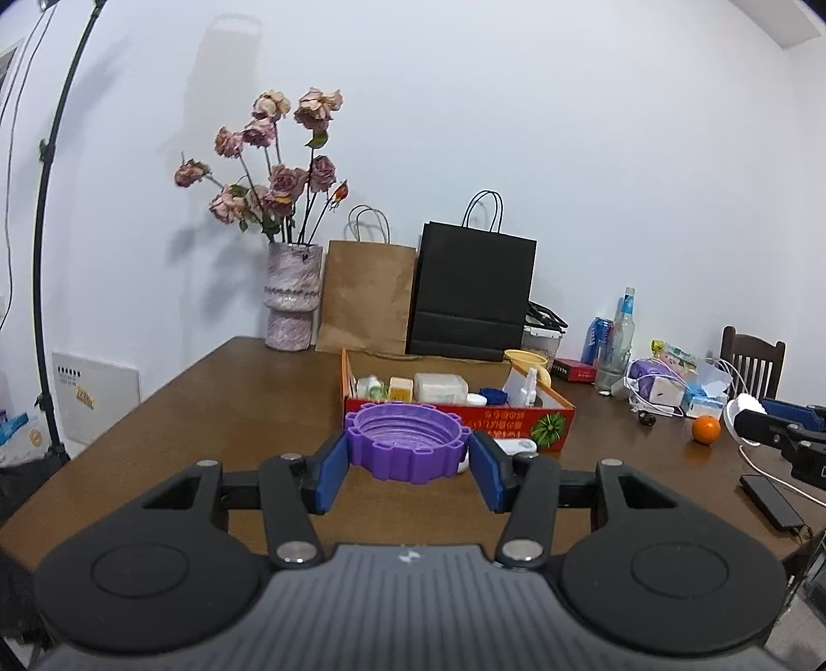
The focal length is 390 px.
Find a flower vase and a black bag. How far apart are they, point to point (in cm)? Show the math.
Flower vase: at (294, 266), depth ≈ 79.5 cm
Black bag: at (471, 285), depth ≈ 84.5 cm
Difference across the image ≈ 38.8 cm
Depth difference = 84.5 − 79.5 = 5.0 cm
Straight-line distance = √(difference across the image² + depth difference²) = √(38.8² + 5.0²) = 39.1 cm
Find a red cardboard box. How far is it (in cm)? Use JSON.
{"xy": [546, 425], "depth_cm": 51.9}
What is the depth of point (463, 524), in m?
0.359
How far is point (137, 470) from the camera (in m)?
0.329
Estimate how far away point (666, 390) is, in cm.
74.0
